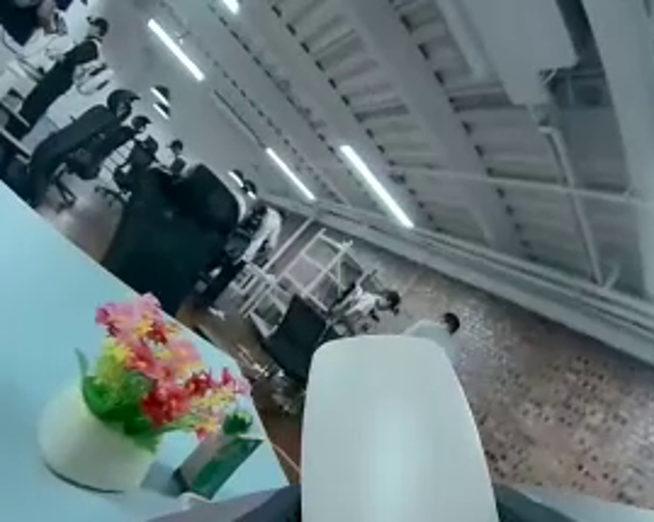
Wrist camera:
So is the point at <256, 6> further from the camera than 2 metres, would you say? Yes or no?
Yes
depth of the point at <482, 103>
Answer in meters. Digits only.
2.69
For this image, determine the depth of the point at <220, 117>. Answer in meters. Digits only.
5.32
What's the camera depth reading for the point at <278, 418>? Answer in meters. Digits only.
3.31
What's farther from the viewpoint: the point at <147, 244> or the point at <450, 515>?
point at <147, 244>
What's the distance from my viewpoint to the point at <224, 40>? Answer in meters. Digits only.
4.70
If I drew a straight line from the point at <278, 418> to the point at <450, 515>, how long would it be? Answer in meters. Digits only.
3.57
